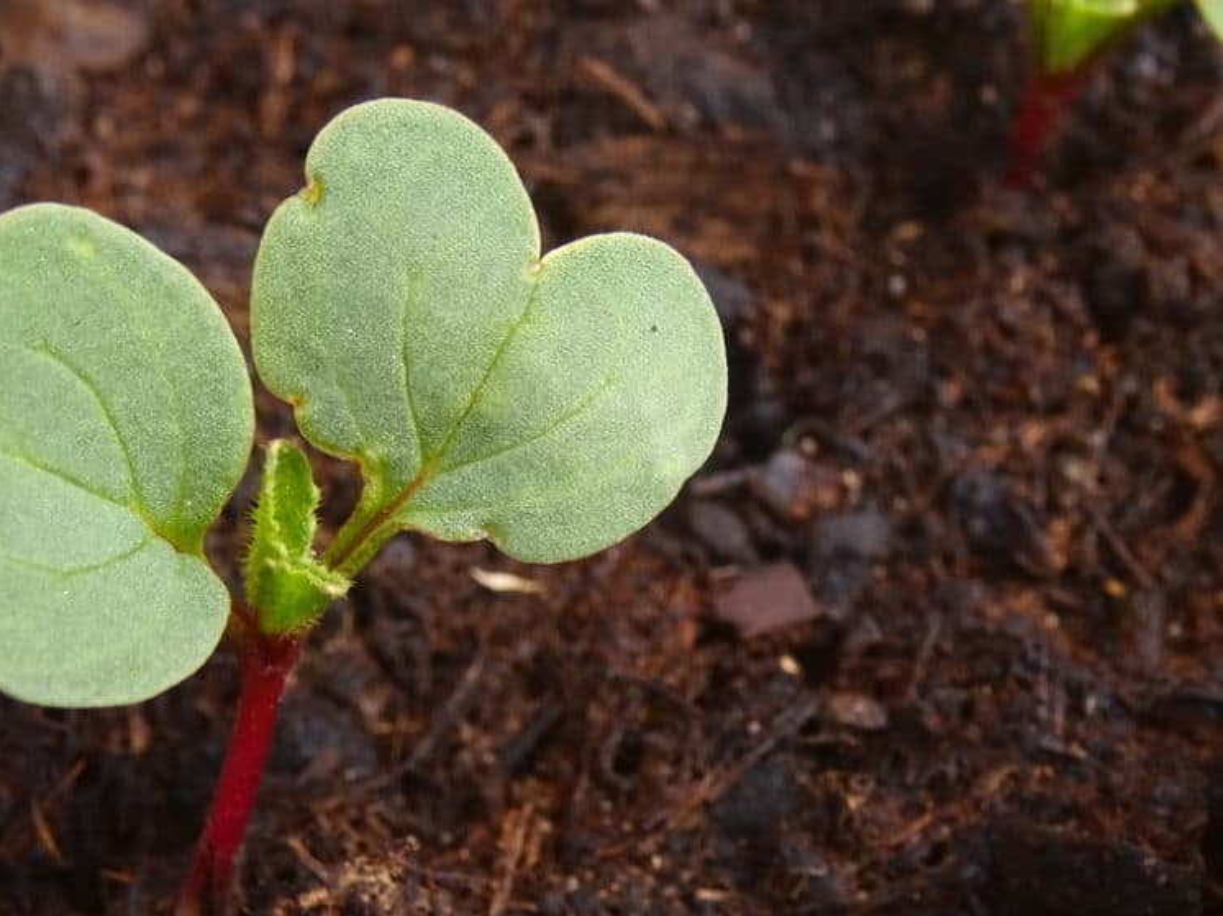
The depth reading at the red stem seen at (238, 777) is 136 mm.
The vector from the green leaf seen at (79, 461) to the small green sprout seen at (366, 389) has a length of 15 mm.
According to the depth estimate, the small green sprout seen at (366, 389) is 128 mm from the camera.
